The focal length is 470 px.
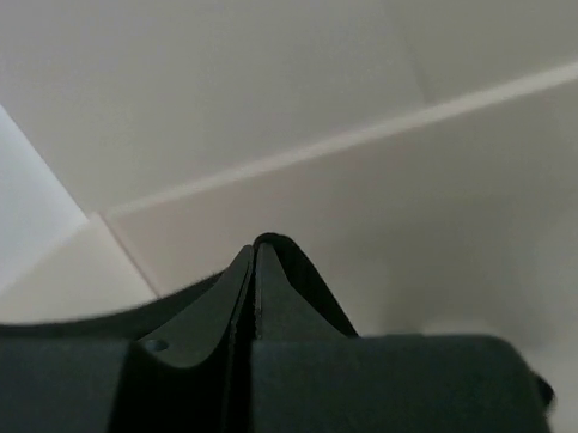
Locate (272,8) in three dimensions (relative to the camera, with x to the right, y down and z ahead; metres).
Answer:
(-0.018, -0.227, 0.502)

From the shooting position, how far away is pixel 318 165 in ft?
1.95

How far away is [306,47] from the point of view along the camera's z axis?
1.674 feet

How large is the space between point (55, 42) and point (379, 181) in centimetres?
51.9

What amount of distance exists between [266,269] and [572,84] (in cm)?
40.5

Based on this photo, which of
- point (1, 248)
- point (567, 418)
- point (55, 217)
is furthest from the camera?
point (55, 217)

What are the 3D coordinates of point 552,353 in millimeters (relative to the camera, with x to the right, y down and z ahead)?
(330, 172, 605)

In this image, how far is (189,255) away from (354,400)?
83.2 cm

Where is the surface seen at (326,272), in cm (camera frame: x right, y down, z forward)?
(5.4, 8.1, 70.2)

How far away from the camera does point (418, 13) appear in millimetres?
433

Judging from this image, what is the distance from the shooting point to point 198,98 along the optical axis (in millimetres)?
626

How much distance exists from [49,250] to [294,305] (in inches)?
33.78

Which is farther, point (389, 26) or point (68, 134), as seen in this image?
point (68, 134)

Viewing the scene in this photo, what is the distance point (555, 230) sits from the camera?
499 millimetres

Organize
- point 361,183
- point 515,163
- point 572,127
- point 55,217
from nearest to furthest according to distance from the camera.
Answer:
1. point 572,127
2. point 515,163
3. point 361,183
4. point 55,217

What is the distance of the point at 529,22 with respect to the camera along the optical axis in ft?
1.30

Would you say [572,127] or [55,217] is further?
[55,217]

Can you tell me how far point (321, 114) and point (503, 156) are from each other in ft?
0.67

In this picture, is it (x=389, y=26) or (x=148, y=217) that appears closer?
(x=389, y=26)

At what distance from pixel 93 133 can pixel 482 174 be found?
598 mm

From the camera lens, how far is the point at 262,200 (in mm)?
673

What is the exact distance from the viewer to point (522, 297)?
1.874ft

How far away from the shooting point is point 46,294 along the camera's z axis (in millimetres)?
815
